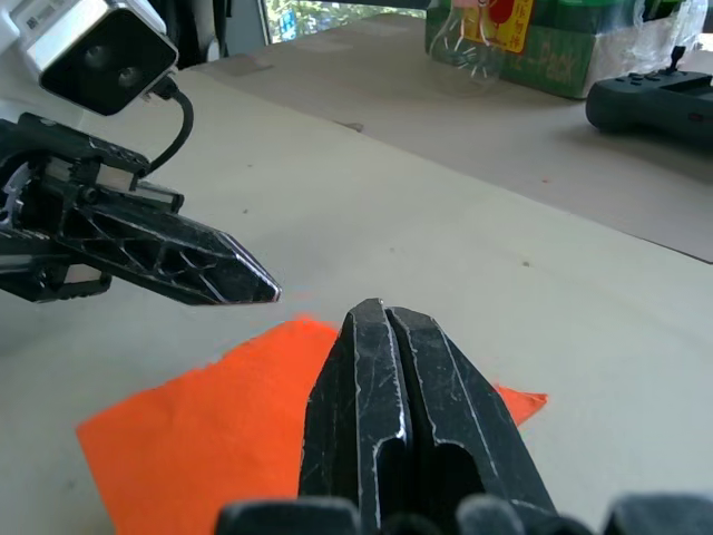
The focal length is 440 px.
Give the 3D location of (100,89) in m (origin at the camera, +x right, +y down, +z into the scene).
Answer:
(-0.095, -0.065, 0.160)

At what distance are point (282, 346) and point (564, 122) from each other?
31.0 cm

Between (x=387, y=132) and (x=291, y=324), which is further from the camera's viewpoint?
(x=387, y=132)

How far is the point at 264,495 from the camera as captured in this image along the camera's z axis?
5.68 inches

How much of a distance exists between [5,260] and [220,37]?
0.778 m

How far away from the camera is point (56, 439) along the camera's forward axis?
171 millimetres

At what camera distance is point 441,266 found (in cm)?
23.2

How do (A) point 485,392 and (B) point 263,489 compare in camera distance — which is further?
(B) point 263,489

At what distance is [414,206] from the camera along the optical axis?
0.281m

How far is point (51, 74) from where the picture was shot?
143 millimetres

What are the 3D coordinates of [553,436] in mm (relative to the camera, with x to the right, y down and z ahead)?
(69, 61, 153)

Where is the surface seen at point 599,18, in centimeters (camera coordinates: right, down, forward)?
(20.0, -20.4, 35.4)

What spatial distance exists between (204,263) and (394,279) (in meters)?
0.109

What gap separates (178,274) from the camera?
0.145 m

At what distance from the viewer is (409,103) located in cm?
42.5

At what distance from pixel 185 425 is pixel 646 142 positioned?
360 mm

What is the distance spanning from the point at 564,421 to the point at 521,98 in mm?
345

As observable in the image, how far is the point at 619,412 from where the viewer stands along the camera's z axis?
158mm

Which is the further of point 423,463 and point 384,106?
point 384,106

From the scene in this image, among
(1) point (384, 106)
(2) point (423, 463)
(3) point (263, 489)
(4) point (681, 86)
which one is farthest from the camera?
(1) point (384, 106)

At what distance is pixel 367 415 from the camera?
0.060m

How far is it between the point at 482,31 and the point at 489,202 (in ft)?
0.782

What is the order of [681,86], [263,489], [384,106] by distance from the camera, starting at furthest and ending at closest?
[384,106]
[681,86]
[263,489]
